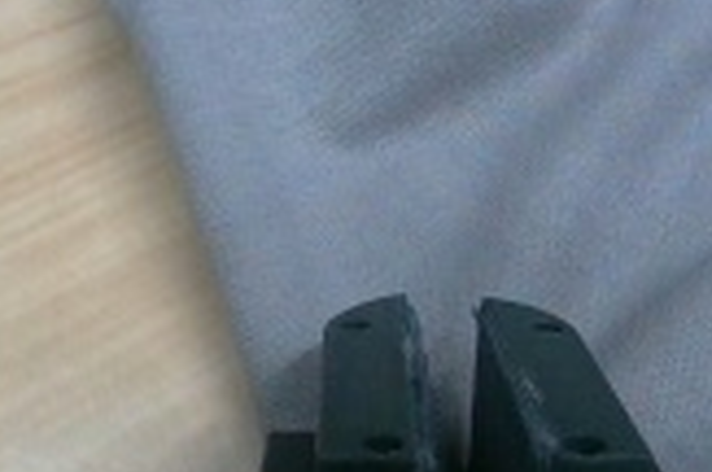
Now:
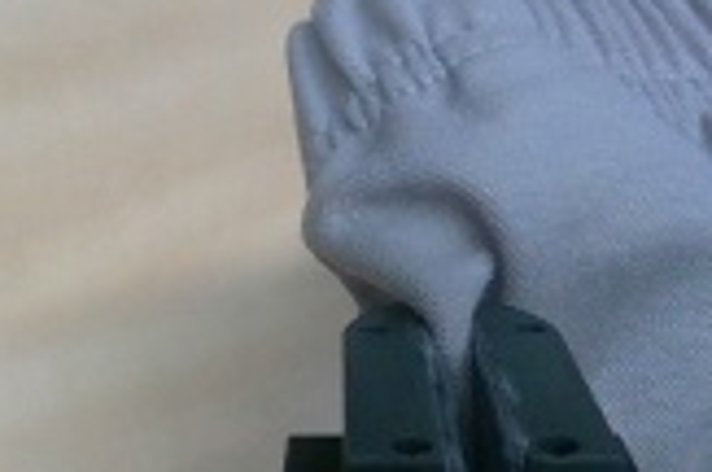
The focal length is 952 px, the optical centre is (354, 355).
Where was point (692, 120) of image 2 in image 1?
out of view
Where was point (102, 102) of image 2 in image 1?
out of view
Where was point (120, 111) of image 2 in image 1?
out of view
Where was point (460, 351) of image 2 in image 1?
moved
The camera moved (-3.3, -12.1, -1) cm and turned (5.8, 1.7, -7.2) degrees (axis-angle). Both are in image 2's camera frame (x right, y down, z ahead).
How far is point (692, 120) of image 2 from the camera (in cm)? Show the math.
In image 1: out of view, so can't triangulate
Estimated depth ≈ 13.8 cm
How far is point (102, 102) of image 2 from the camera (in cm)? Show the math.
In image 1: out of view, so can't triangulate
Estimated depth ≈ 26.8 cm
